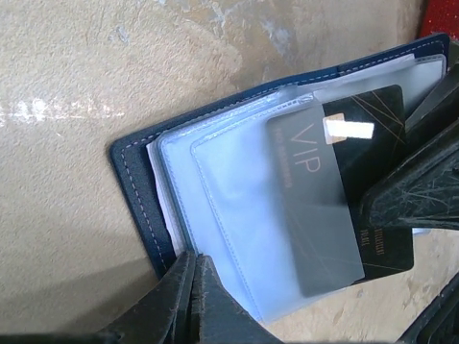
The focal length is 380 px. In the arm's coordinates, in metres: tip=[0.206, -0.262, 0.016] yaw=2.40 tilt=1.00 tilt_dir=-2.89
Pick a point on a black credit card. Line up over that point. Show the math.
Black credit card: pixel (327, 166)
Spot straight below the gripper: (182, 259)
Error right in the picture: about 0.042 m
Error up in the picture: about 0.039 m
Picture right, in the arm's axes = (cos(yaw), sin(yaw)) = (cos(2.40), sin(2.40)) = (-0.737, 0.675)
Picture up, in the arm's axes = (-sin(yaw), cos(yaw)) = (-0.675, -0.737)
Move = error right * picture right + error up * picture up = 0.042 * (-0.737, 0.675) + 0.039 * (-0.675, -0.737) = (-0.057, 0.000) m
Target = tip + move = (0.206, -0.262) + (-0.057, 0.000) = (0.149, -0.262) m
Length of the move = sqrt((-0.057)^2 + 0.000^2) = 0.057 m
Lined up before the move (within 0.02 m)? 0.057 >= 0.02, so no
